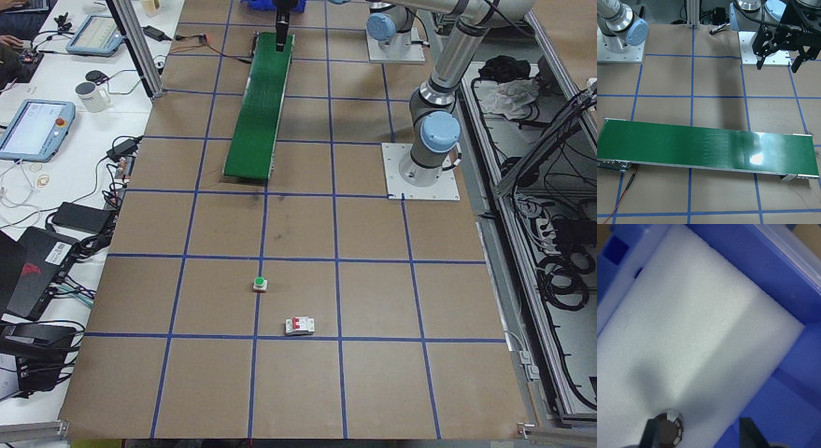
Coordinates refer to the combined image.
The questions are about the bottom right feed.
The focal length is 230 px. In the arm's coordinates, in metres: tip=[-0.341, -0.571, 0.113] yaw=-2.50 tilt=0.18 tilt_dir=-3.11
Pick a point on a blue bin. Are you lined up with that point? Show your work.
Blue bin: at (800, 284)
Going straight down, the gripper lands at: (680, 382)
Gap right in the image ≈ 0.098 m
Gap up in the image ≈ 0.099 m
Image right, in the arm's axes = (cos(yaw), sin(yaw)) = (cos(-2.50), sin(-2.50)) = (-0.801, -0.598)
Image up, in the arm's axes = (-sin(yaw), cos(yaw)) = (0.598, -0.801)
Move = gap right * image right + gap up * image up = 0.098 * (-0.801, -0.598) + 0.099 * (0.598, -0.801) = (-0.019, -0.138) m
Goal = tip + move = (-0.341, -0.571) + (-0.019, -0.138) = (-0.360, -0.709) m
Distance to move = sqrt((-0.019)^2 + (-0.138)^2) = 0.139 m
Lined up (within 0.02 m)? 0.139 >= 0.02, so no
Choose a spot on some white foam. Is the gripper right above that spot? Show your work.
White foam: at (685, 349)
Going straight down, the gripper lands at: (680, 382)
Gap right in the image ≈ 0.006 m
Gap up in the image ≈ 0.037 m
Image right, in the arm's axes = (cos(yaw), sin(yaw)) = (cos(-2.50), sin(-2.50)) = (-0.801, -0.598)
Image up, in the arm's axes = (-sin(yaw), cos(yaw)) = (0.598, -0.801)
Move = gap right * image right + gap up * image up = 0.006 * (-0.801, -0.598) + 0.037 * (0.598, -0.801) = (0.017, -0.033) m
Goal = tip + move = (-0.341, -0.571) + (0.017, -0.033) = (-0.324, -0.604) m
Distance to move = sqrt(0.017^2 + (-0.033)^2) = 0.037 m
Lined up (within 0.02 m)? 0.037 >= 0.02, so no
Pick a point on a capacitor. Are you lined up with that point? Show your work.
Capacitor: at (670, 429)
Going straight down, the gripper lands at: (680, 382)
Gap right in the image ≈ -0.021 m
Gap up in the image ≈ 0.013 m (measured parallel to the ground, though from here the point appears below the landing spot)
Image right, in the arm's axes = (cos(yaw), sin(yaw)) = (cos(-2.50), sin(-2.50)) = (-0.801, -0.598)
Image up, in the arm's axes = (-sin(yaw), cos(yaw)) = (0.598, -0.801)
Move = gap right * image right + gap up * image up = -0.021 * (-0.801, -0.598) + 0.013 * (0.598, -0.801) = (0.025, 0.002) m
Goal = tip + move = (-0.341, -0.571) + (0.025, 0.002) = (-0.316, -0.569) m
Distance to move = sqrt(0.025^2 + 0.002^2) = 0.025 m
Lined up (within 0.02 m)? 0.025 >= 0.02, so no
